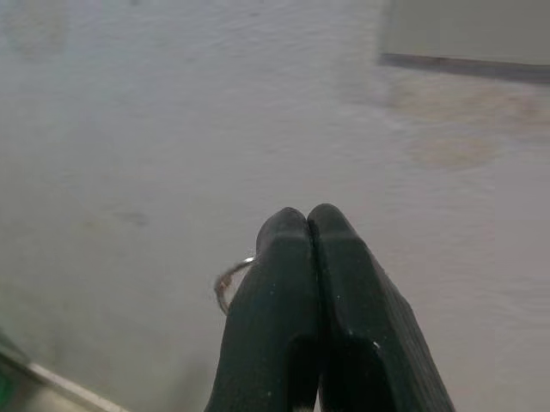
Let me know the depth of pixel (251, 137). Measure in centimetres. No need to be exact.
About 20 cm.

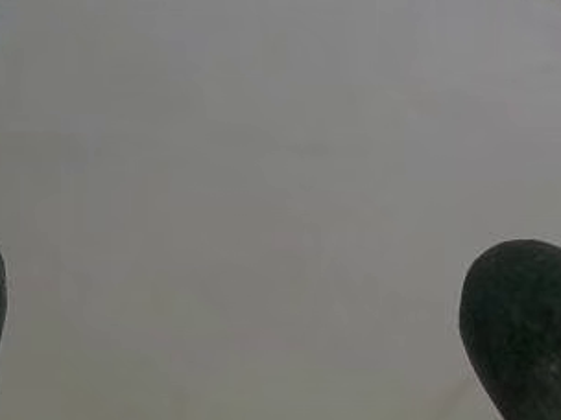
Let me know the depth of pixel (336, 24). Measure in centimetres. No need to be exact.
About 56 cm.

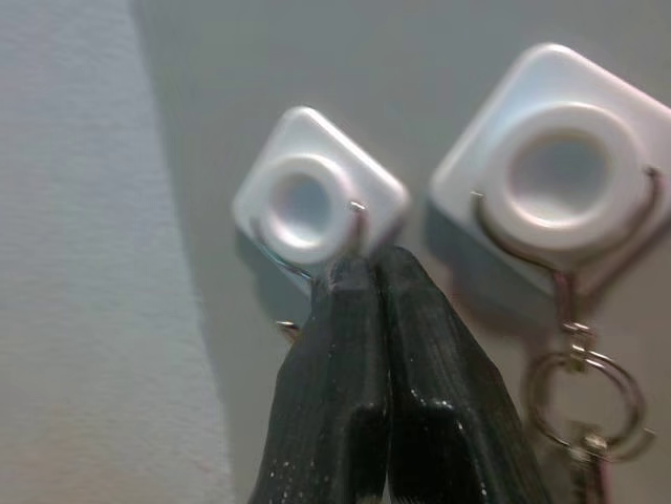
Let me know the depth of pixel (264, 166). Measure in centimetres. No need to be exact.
About 11 cm.

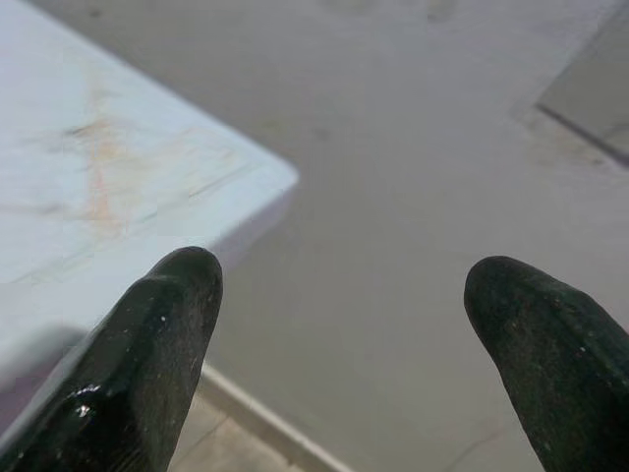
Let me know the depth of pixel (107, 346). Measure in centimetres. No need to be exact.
About 6 cm.

